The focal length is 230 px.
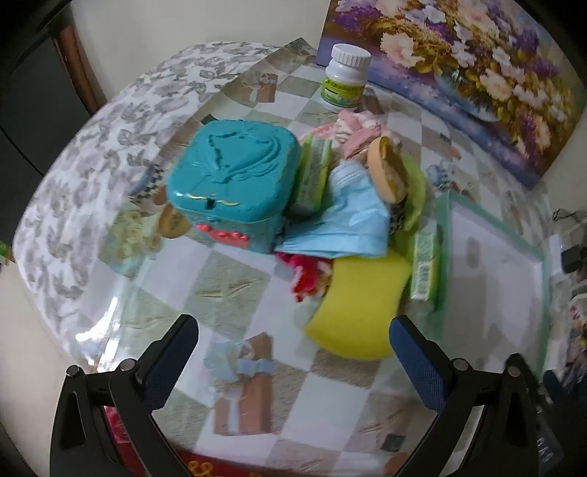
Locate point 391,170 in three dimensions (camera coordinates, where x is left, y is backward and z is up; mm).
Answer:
(-68, -137, 56)

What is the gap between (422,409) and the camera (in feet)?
0.523

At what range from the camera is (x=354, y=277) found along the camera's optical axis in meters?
0.174

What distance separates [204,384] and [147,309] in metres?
0.088

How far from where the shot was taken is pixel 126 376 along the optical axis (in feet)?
0.174

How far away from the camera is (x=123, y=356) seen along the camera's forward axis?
6.20 inches

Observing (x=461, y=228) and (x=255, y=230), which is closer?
(x=255, y=230)

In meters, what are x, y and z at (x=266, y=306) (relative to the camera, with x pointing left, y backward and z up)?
(0.023, -0.189, -0.047)

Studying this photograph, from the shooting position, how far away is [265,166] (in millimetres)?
130

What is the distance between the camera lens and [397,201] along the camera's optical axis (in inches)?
5.72

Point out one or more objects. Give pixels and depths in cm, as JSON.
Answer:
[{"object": "yellow sponge", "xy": [362, 304], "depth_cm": 16.7}]

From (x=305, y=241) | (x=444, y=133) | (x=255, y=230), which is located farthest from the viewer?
(x=444, y=133)

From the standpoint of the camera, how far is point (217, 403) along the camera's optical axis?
154mm

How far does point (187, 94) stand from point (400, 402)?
0.515 meters

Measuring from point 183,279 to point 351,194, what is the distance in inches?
6.42

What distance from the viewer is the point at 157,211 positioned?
0.670 feet

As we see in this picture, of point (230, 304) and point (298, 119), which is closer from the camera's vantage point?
point (230, 304)

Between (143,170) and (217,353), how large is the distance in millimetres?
233
